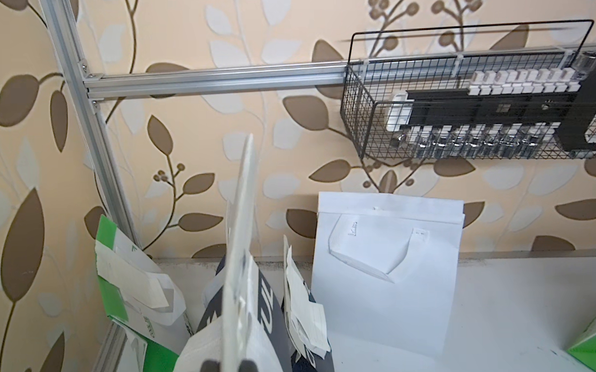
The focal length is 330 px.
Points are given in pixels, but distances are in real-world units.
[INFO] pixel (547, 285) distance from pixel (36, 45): 102.7 cm
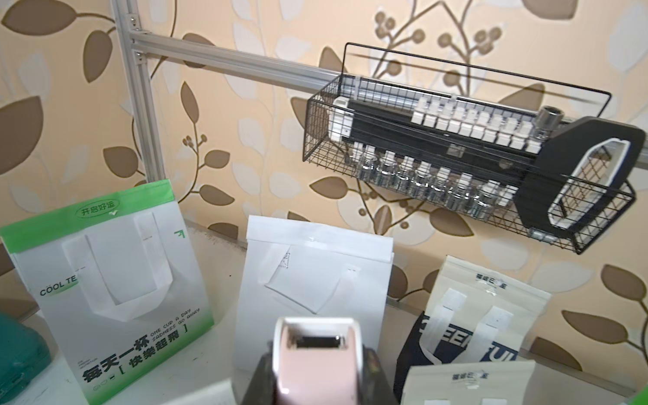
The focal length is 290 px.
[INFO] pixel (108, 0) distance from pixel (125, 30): 5.1 cm
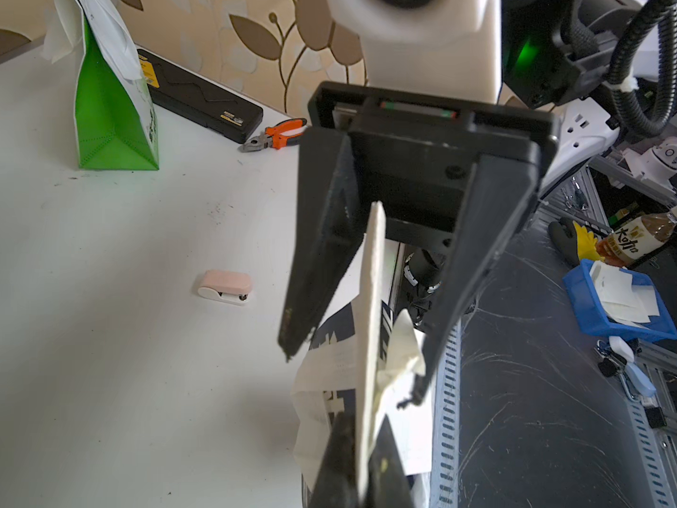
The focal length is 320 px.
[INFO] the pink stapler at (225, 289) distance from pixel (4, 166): 32.9 cm
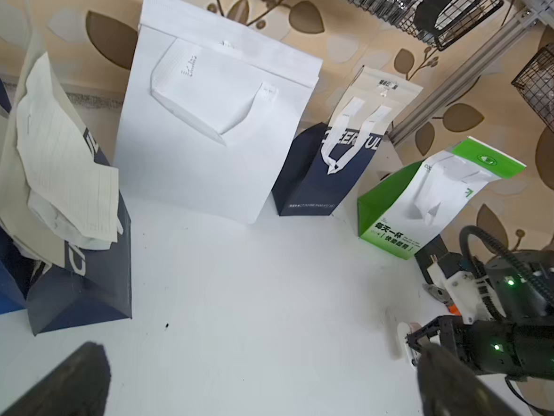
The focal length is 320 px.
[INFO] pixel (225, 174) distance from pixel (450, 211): 41.5 cm
